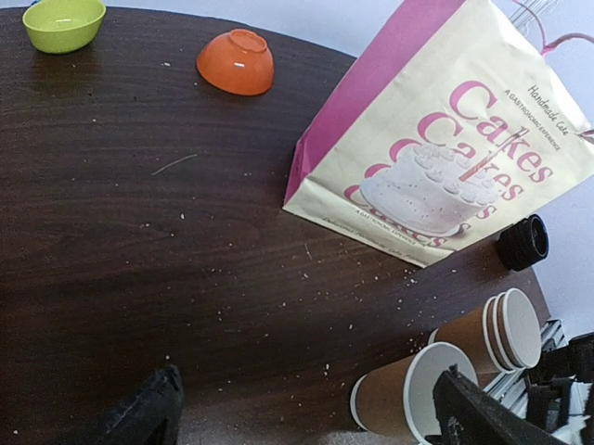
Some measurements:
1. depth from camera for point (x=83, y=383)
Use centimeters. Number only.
16.9
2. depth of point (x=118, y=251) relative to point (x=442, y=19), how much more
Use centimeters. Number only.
8.0
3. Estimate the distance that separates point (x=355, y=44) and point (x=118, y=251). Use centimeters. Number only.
65.1
